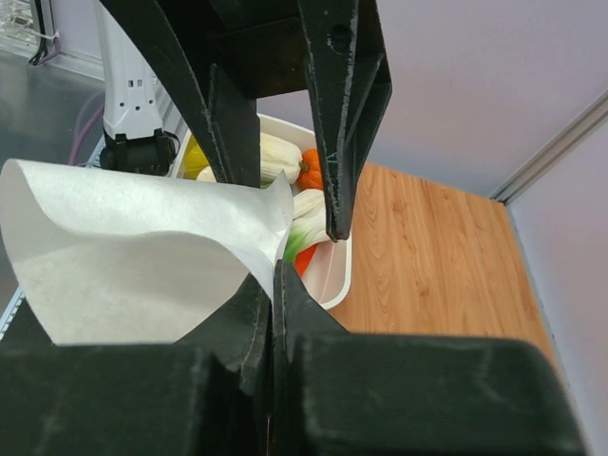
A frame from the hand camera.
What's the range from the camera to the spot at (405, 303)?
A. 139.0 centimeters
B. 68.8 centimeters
B
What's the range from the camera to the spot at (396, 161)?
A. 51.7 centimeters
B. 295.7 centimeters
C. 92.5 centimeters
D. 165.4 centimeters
C
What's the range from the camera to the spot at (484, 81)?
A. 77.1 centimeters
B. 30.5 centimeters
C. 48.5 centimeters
A
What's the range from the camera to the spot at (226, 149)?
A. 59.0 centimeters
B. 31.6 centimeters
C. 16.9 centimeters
C
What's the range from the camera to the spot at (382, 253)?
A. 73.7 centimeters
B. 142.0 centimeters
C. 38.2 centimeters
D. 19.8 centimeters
A
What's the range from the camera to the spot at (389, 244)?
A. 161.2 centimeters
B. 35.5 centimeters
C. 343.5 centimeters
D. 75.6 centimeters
D
